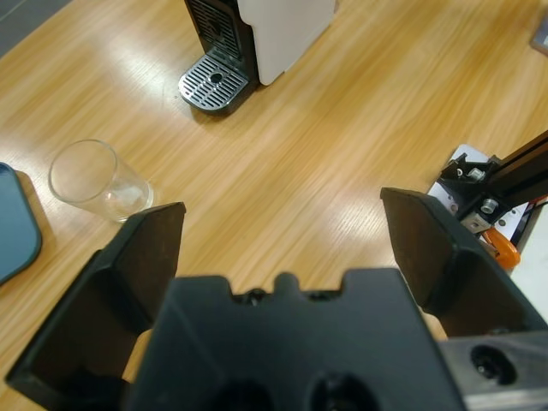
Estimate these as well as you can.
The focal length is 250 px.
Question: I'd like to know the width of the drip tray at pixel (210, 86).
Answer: 0.088 metres

